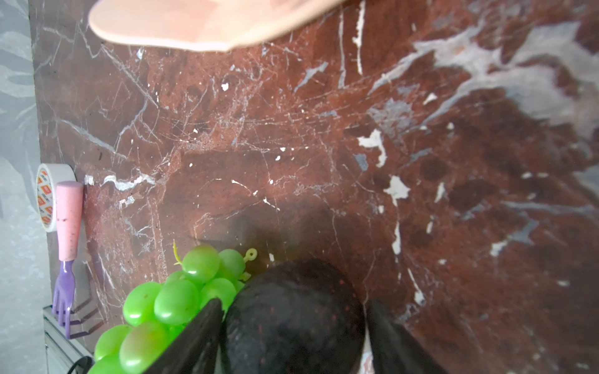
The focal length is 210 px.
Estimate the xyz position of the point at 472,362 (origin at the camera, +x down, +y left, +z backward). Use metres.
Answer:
(0.068, -0.075, -0.087)

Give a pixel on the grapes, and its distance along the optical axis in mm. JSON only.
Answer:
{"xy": [175, 301], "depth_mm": 96}

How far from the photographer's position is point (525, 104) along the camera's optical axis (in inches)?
2.99

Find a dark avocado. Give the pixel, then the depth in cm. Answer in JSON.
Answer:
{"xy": [292, 326], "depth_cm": 7.8}

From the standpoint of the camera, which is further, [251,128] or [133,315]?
[251,128]

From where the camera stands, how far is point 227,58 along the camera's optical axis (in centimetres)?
14.6

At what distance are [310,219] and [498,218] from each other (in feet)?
0.262

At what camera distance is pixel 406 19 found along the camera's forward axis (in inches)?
3.65

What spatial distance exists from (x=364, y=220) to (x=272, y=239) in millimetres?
59

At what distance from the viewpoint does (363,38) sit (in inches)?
4.00

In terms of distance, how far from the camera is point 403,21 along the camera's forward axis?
3.67 inches

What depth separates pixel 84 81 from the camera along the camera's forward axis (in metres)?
0.272

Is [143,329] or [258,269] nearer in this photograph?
[143,329]

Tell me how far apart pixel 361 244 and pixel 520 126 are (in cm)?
7.5

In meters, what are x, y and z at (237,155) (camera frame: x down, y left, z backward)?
(-0.021, 0.038, -0.146)

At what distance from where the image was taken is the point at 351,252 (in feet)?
0.360

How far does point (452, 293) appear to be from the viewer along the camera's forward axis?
0.089 metres

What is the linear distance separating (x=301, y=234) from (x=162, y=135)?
0.156 m

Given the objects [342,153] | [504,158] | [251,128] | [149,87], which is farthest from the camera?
[149,87]
